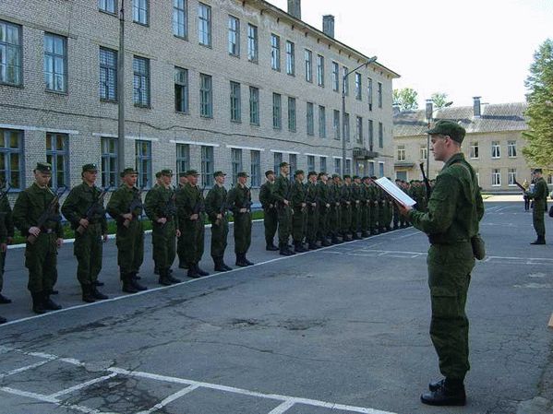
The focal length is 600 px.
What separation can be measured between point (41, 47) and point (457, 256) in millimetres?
20524

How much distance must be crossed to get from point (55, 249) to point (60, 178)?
15.0m

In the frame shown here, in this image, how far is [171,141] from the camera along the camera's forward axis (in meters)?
27.4

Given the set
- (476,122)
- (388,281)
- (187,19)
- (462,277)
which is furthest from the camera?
(476,122)

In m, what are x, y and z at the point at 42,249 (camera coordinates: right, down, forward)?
(-3.24, 0.59, 8.25)

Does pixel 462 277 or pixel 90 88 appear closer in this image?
pixel 462 277

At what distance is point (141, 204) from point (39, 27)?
14.4 m

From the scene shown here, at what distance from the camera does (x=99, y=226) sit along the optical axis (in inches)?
359

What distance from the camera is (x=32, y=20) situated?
2115cm

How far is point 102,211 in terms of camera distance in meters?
9.19

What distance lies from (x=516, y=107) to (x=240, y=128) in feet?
182

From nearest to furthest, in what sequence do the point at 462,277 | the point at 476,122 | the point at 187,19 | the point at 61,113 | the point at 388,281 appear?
the point at 462,277
the point at 388,281
the point at 61,113
the point at 187,19
the point at 476,122

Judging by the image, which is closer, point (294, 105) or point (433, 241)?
point (433, 241)

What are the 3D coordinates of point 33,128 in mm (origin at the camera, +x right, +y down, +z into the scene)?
(-8617, -2785, 21212)

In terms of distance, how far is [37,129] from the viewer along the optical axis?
841 inches

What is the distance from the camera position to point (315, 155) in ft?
134

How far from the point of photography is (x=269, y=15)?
35.3 meters

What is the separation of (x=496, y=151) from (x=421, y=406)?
2973 inches

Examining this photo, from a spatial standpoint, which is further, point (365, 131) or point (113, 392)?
point (365, 131)

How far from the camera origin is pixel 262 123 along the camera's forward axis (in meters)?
34.5

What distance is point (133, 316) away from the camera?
307 inches

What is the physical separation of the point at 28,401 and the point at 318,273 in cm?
728

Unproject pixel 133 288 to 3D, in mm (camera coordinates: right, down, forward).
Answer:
(-2328, 1322, 9725)
